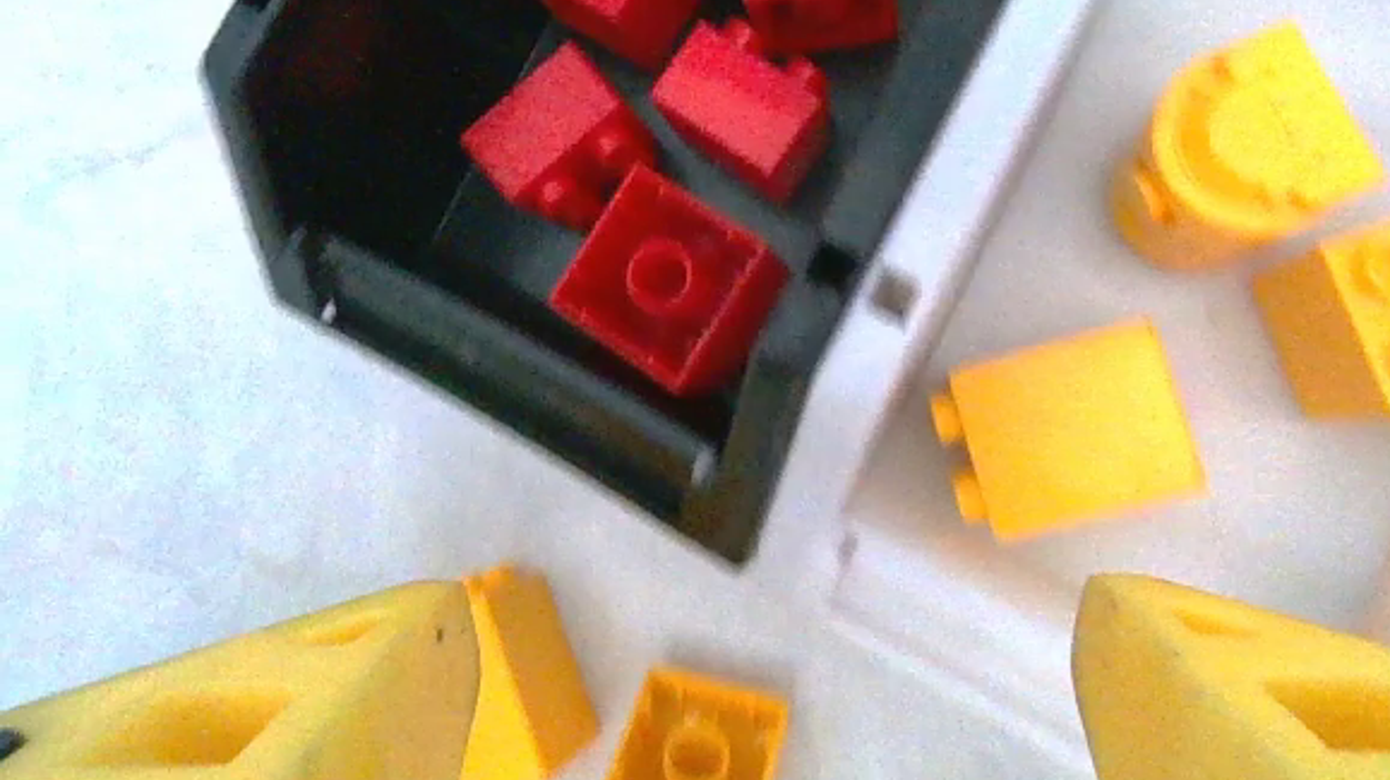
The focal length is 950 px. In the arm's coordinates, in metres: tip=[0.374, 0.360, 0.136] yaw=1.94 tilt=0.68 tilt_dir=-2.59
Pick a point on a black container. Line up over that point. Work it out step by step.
Black container: at (483, 354)
Going straight down, the gripper lands at: (831, 560)
Gap right in the image ≈ -0.069 m
Gap up in the image ≈ 0.038 m
Image right, in the arm's axes = (cos(yaw), sin(yaw)) = (cos(1.94), sin(1.94)) = (-0.361, 0.933)
Image up, in the arm's axes = (-sin(yaw), cos(yaw)) = (-0.933, -0.361)
Move = gap right × image right + gap up × image up = -0.069 × (-0.361, 0.933) + 0.038 × (-0.933, -0.361) = (-0.011, -0.078) m
Target = tip + move = (0.374, 0.360) + (-0.011, -0.078) = (0.363, 0.282) m
Length of the move = √((-0.011)² + (-0.078)²) = 0.079 m
Lined up before moving (within 0.02 m)? 0.079 ≥ 0.02, so no
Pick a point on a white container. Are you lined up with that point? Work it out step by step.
White container: at (973, 198)
Going straight down, the gripper lands at: (831, 560)
Gap right in the image ≈ 0.025 m
Gap up in the image ≈ 0.053 m
Image right, in the arm's axes = (cos(yaw), sin(yaw)) = (cos(1.94), sin(1.94)) = (-0.361, 0.933)
Image up, in the arm's axes = (-sin(yaw), cos(yaw)) = (-0.933, -0.361)
Move = gap right × image right + gap up × image up = 0.025 × (-0.361, 0.933) + 0.053 × (-0.933, -0.361) = (-0.058, 0.004) m
Target = tip + move = (0.374, 0.360) + (-0.058, 0.004) = (0.316, 0.364) m
Length of the move = √((-0.058)² + 0.004²) = 0.058 m
Lined up (within 0.02 m)? 0.058 ≥ 0.02, so no
